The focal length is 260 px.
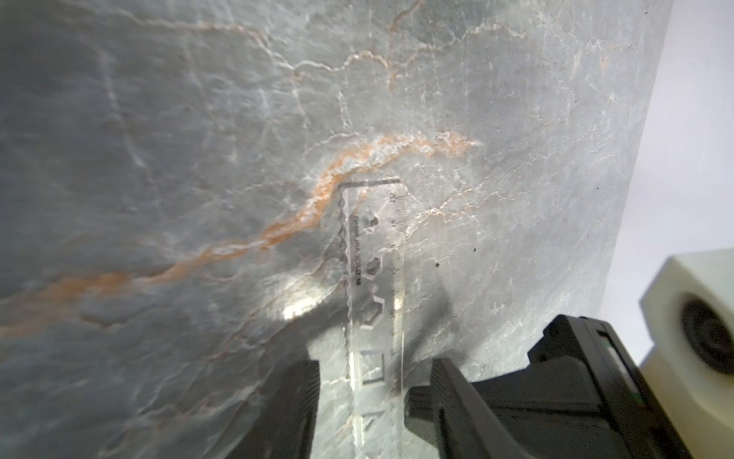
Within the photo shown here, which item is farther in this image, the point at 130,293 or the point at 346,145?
the point at 346,145

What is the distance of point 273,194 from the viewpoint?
3.07 inches

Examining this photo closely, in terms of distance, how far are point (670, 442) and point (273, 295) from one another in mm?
141

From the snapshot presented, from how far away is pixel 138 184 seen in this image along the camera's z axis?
0.059 m

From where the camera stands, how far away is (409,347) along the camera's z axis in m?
0.133

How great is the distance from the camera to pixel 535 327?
255 mm

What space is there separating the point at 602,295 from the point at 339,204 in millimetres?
579

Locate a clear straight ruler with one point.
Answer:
(373, 278)

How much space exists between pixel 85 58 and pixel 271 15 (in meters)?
0.042

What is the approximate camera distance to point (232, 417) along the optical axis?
82 millimetres

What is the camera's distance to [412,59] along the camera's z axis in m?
0.102

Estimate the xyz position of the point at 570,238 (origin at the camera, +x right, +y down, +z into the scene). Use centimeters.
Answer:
(21.9, 1.2, 27.8)

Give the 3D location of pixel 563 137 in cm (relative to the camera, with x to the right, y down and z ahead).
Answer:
(16.2, -6.9, 21.3)

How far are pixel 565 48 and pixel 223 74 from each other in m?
0.232

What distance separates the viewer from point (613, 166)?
0.338 meters

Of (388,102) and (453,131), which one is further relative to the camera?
(453,131)

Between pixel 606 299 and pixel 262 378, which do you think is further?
pixel 606 299

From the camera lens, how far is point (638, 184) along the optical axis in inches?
17.56
